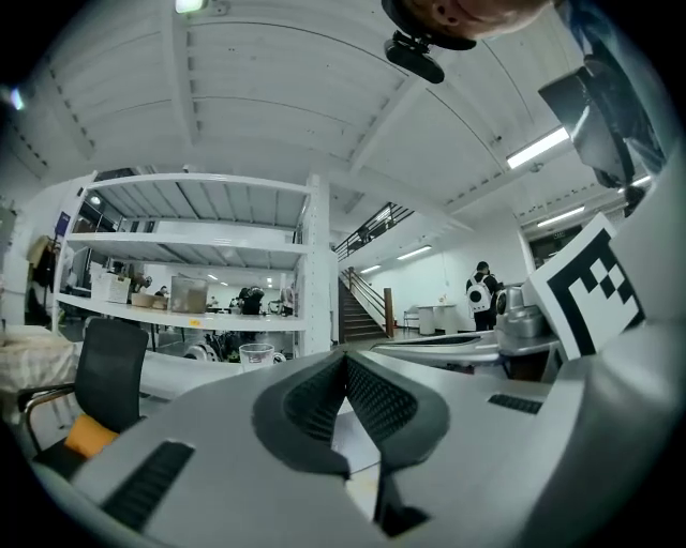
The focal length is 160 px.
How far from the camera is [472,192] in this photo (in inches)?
83.17

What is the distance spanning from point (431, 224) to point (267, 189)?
3.494 m

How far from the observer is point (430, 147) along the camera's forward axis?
4.896 ft

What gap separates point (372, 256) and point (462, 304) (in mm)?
2934

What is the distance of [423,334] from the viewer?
377.1 cm

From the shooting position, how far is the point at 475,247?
10.162ft

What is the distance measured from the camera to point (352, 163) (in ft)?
5.564

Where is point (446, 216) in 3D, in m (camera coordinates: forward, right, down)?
(2.569, 1.879, -1.051)

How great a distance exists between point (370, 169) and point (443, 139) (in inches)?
38.51

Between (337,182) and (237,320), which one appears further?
(337,182)

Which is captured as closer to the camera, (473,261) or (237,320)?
(237,320)

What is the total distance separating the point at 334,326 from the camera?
326.2cm

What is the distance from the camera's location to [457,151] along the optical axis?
1.466 m

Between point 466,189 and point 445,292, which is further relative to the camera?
point 445,292

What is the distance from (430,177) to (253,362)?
9.005ft

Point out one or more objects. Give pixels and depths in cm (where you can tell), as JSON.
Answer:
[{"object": "stairway", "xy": [360, 311]}, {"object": "cup", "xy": [255, 352], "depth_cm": 29.6}]

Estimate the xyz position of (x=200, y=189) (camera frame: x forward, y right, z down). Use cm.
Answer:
(80.0, -95.0, -56.5)

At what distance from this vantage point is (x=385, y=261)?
5.432 meters
